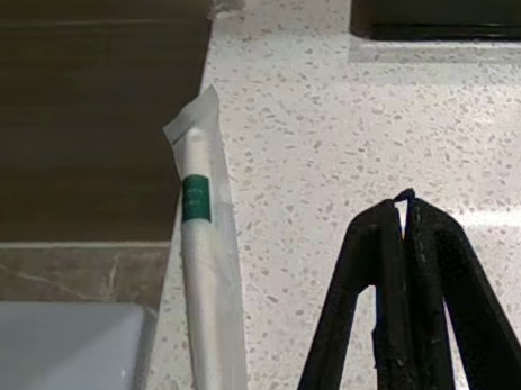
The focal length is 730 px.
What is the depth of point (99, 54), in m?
0.49
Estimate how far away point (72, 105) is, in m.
0.53
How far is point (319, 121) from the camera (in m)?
0.42
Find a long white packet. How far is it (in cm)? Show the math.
Location: (192, 133)
Opposite edges: (186, 302), (241, 298)
Size in the image = √((241 - 186)² + (302 - 298)²) = 55 px
Real size ≈ 2.6 cm
Distance = focal length × real size / size in the image = 730 × 2.6 / 55 = 34.5 cm
